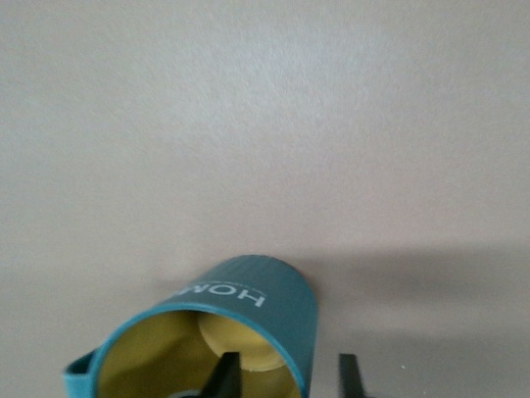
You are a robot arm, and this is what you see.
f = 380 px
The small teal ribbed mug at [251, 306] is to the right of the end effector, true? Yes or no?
no
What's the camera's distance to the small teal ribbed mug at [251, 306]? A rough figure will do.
approximately 6 in
